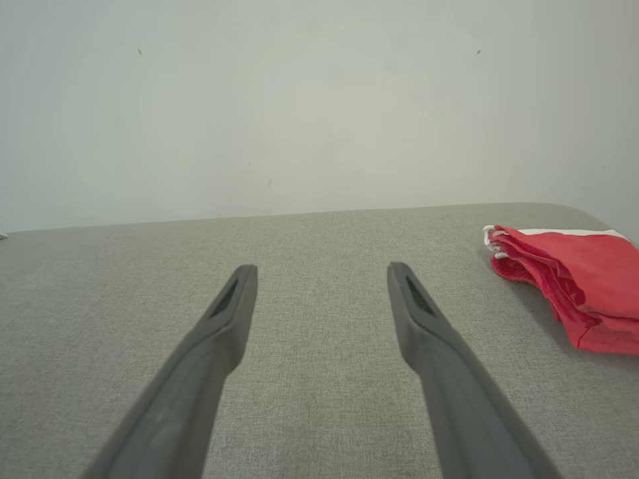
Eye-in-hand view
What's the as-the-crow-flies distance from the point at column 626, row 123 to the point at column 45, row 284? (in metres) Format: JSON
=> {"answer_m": 0.907}
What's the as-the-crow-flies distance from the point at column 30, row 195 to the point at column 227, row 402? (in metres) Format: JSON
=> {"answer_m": 0.766}
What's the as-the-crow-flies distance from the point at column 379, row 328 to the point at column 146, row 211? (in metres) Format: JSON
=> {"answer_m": 0.620}
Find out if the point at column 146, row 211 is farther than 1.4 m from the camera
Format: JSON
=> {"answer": false}
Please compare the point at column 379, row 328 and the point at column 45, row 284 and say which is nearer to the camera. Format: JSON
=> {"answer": "point at column 379, row 328"}
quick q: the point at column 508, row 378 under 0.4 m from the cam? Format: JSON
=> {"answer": true}
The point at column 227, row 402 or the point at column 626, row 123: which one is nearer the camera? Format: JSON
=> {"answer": "point at column 227, row 402"}
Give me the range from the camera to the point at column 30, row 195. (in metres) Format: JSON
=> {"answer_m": 0.699}
